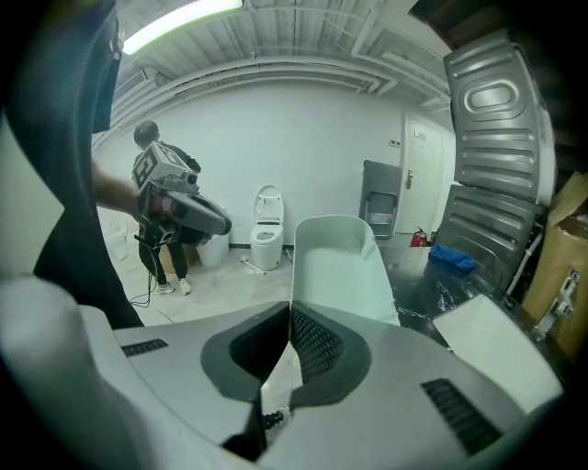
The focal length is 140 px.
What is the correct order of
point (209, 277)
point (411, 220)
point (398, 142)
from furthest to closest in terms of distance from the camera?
1. point (411, 220)
2. point (398, 142)
3. point (209, 277)

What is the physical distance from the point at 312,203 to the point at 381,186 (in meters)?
1.016

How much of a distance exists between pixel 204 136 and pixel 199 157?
12.63 inches

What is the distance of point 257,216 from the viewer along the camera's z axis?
189.6cm

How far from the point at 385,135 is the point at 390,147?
0.659ft

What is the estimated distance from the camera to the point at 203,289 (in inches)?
51.09

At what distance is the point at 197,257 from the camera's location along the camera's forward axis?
1.761 m

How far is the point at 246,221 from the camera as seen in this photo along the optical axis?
79.38 inches

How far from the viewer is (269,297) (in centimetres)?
130.2

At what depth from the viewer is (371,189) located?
1723mm

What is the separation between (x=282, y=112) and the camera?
1522 millimetres

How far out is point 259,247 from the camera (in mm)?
1567

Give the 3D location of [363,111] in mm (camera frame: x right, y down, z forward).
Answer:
(1005, -1761, 1498)

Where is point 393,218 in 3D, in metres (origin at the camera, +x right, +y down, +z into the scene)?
(1.533, -0.219, 1.862)

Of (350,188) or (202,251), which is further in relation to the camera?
(350,188)

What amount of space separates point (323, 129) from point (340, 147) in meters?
0.330

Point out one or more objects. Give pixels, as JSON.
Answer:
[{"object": "soap dish", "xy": [334, 267]}]

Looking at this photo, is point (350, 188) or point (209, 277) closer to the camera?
point (209, 277)
